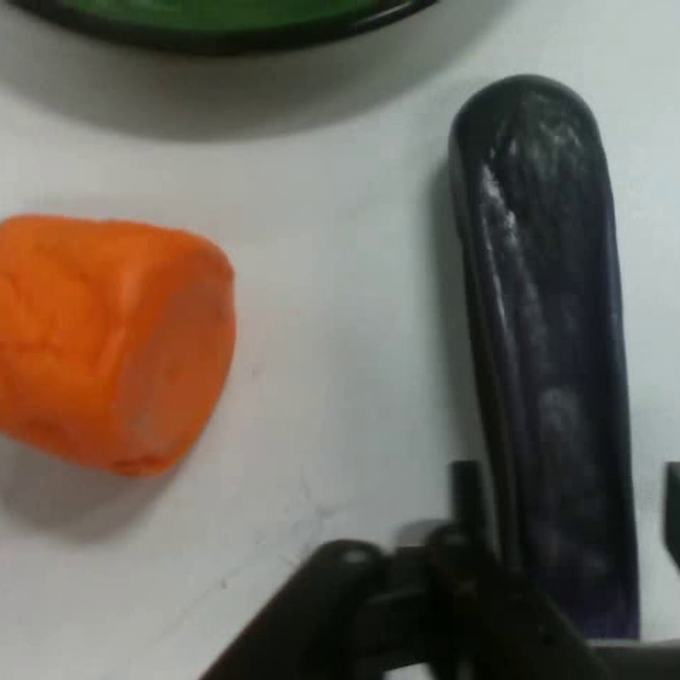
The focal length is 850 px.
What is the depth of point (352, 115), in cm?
25.5
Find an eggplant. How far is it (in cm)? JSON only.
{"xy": [548, 312], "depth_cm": 21.3}
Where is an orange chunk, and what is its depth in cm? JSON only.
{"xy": [108, 342], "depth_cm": 17.8}
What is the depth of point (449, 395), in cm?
23.8
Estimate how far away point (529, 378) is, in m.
0.209
